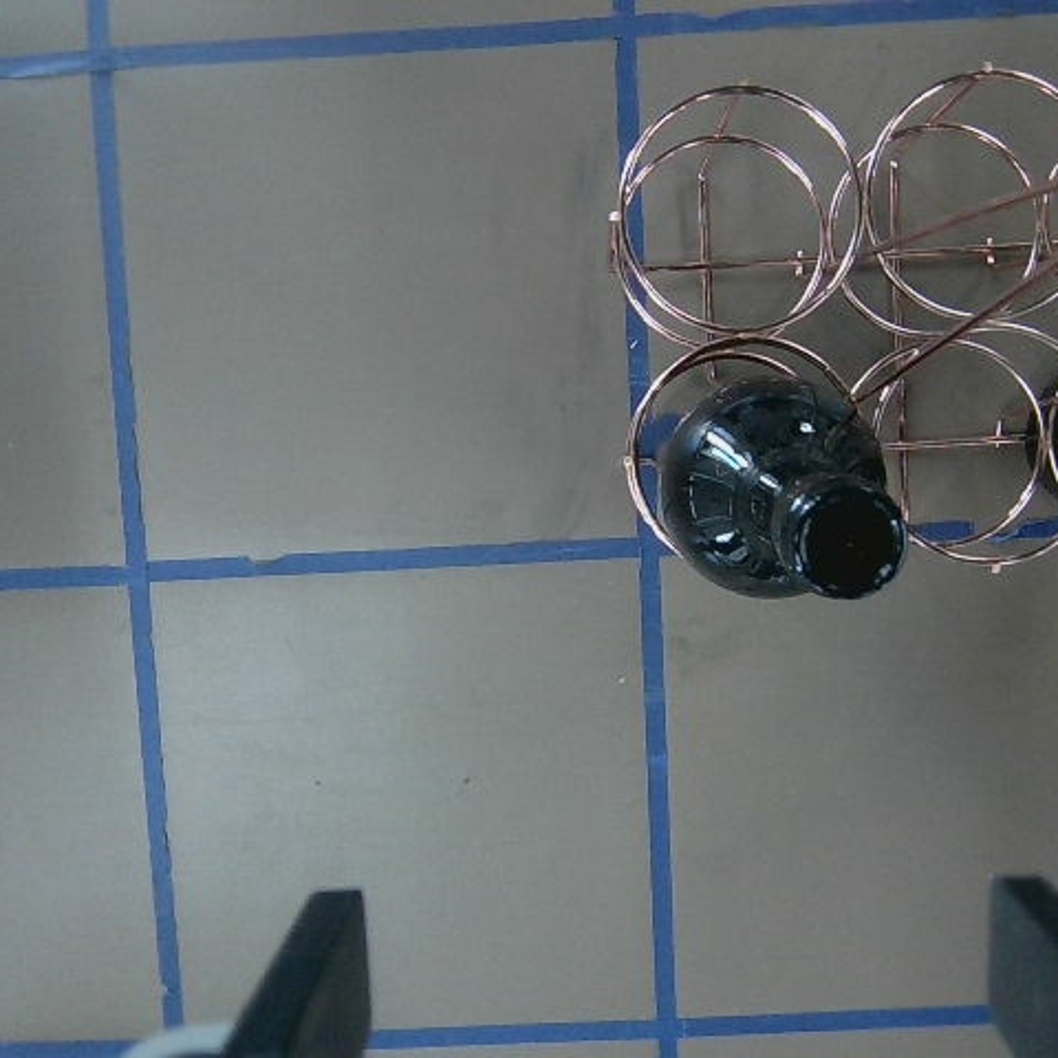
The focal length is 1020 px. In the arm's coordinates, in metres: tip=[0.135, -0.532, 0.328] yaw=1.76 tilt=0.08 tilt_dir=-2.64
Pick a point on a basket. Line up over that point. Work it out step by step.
Basket: at (768, 210)
Going straight down, the gripper lands at: (639, 635)
Gap right in the picture ≈ 0.062 m
Gap up in the picture ≈ 0.198 m
Picture right, in the arm's axes = (cos(yaw), sin(yaw)) = (cos(1.76), sin(1.76)) = (-0.188, 0.982)
Picture up, in the arm's axes = (-sin(yaw), cos(yaw)) = (-0.982, -0.188)
Move = gap right * picture right + gap up * picture up = 0.062 * (-0.188, 0.982) + 0.198 * (-0.982, -0.188) = (-0.206, 0.024) m
New position = tip + move = (0.135, -0.532) + (-0.206, 0.024) = (-0.071, -0.508) m
Distance to move = sqrt((-0.206)^2 + 0.024^2) = 0.207 m
Lined up before the move (within 0.02 m)? 0.207 >= 0.02, so no
